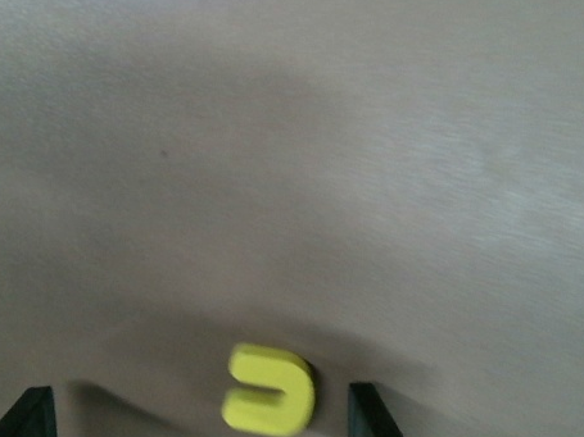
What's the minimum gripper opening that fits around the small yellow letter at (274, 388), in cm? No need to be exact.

2

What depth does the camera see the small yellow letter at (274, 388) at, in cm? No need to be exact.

15

